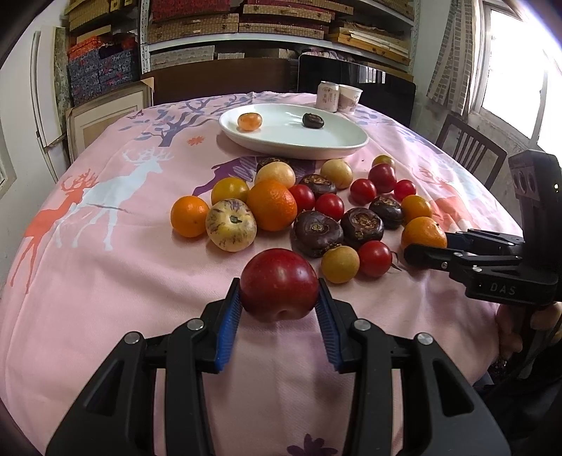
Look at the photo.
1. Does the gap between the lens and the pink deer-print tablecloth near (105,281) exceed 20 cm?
no
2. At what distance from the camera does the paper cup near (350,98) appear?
Close to 52.0 cm.
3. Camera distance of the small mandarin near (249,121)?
It's roughly 33.3 cm from the lens.
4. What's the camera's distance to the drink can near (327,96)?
51.5 cm, roughly.
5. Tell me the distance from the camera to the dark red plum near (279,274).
Maybe 10.0 cm.
